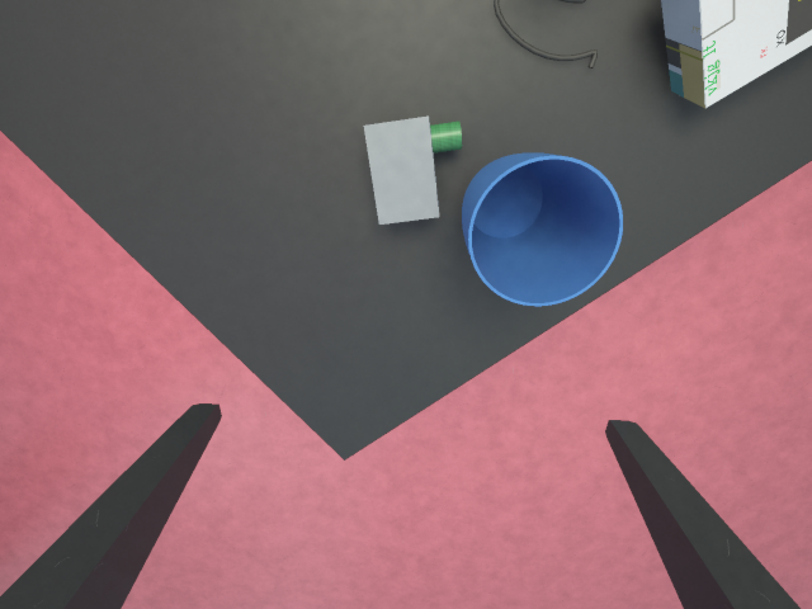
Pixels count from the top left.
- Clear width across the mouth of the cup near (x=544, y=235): 8.0 centimeters
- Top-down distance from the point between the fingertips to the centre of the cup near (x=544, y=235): 7.2 centimeters
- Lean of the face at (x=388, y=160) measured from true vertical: 90°
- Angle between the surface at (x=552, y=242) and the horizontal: 84°
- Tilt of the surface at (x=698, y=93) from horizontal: 89°
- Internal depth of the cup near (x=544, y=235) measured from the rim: 12.1 centimeters
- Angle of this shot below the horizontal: 68°
